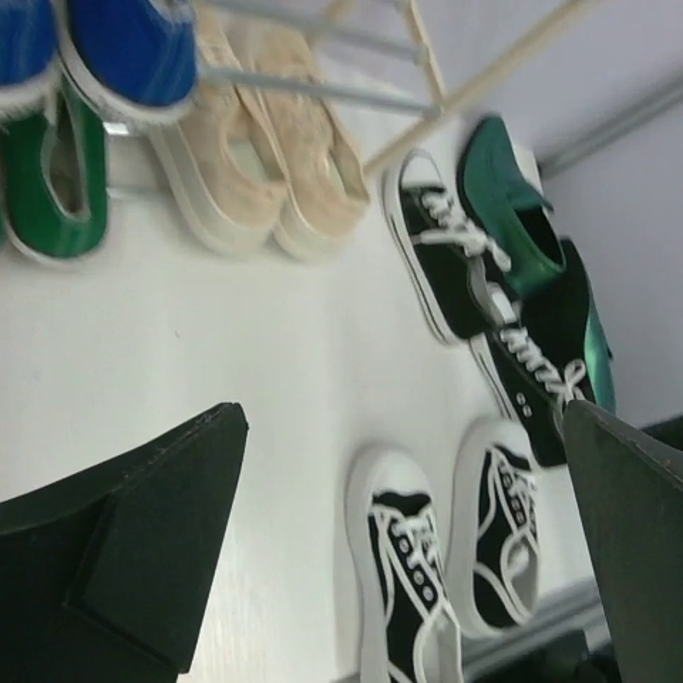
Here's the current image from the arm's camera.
Q: is the beige shoe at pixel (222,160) farther than 200 mm from the gripper fingertips, measured straight-line?
(a) Yes
(b) No
A: (a) Yes
Q: In reach or out of reach: with a 100 mm straight-line reach from the fingertips, is the blue sneaker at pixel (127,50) within reach?
(a) Yes
(b) No
A: (b) No
